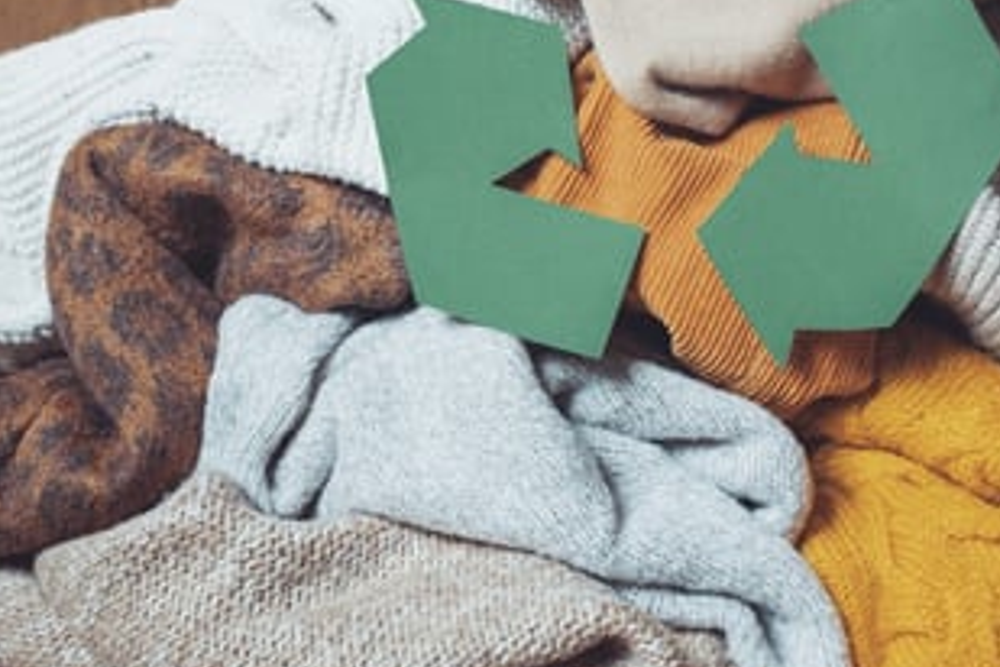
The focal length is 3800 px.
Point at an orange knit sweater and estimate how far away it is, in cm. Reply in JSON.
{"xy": [674, 247], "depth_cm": 165.7}
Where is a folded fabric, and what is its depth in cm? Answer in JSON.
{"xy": [192, 76], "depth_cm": 179.5}
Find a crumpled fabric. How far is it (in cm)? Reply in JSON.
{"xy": [114, 351], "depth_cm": 176.8}
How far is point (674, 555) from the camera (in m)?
1.61
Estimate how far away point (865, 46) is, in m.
1.64
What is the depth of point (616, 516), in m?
1.63
